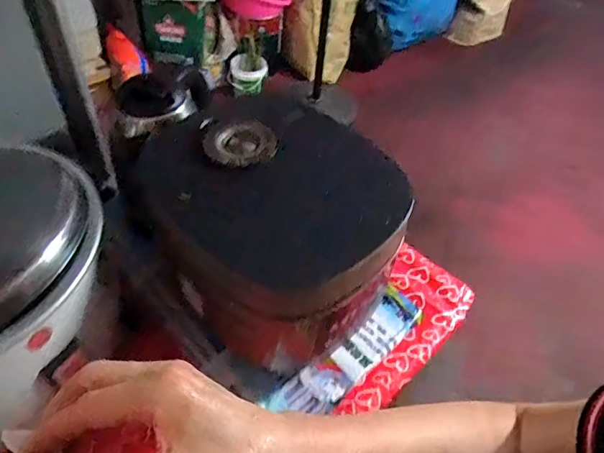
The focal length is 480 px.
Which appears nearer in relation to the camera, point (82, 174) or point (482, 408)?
point (482, 408)

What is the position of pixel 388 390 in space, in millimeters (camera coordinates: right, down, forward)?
(116, 220, 640)

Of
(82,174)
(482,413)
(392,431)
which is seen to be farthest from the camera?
(82,174)

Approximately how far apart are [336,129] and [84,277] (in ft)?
6.43

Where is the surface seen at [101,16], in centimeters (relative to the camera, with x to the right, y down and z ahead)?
(-76.1, -79.3, 180.2)

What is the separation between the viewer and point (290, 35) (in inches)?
84.51

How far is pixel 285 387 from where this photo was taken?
61.5 centimetres

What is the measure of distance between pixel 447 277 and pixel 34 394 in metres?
0.59

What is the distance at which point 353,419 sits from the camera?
314 millimetres

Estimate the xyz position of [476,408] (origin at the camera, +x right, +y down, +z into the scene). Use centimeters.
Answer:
(13.2, 13.8, 36.1)

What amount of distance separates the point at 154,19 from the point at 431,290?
1554 mm

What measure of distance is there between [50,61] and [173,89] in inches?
7.40

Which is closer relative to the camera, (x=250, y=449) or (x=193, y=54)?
(x=250, y=449)

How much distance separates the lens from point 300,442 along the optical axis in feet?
0.87

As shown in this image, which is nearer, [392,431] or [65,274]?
[392,431]

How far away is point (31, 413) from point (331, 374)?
353 mm

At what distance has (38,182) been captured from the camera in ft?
1.96

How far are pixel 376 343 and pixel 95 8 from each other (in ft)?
5.61

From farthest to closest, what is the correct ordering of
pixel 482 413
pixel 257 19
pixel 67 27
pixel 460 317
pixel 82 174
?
1. pixel 257 19
2. pixel 460 317
3. pixel 67 27
4. pixel 82 174
5. pixel 482 413

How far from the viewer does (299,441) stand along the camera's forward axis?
0.27m

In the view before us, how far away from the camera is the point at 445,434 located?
33.1 centimetres

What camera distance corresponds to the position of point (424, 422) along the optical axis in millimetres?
333

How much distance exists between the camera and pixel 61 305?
0.47 meters
